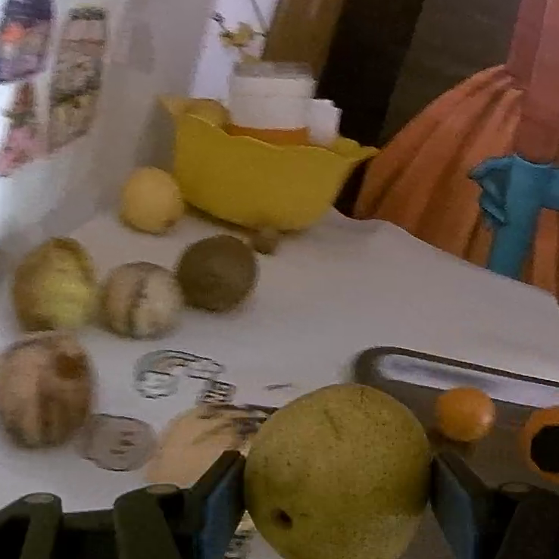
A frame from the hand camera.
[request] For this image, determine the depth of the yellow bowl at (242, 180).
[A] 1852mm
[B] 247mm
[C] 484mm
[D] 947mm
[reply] C
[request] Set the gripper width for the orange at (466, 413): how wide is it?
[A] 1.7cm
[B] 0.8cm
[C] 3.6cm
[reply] C
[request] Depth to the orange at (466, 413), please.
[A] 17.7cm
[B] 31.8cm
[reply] B
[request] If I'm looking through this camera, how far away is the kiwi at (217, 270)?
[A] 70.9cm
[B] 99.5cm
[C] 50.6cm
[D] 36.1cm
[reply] D
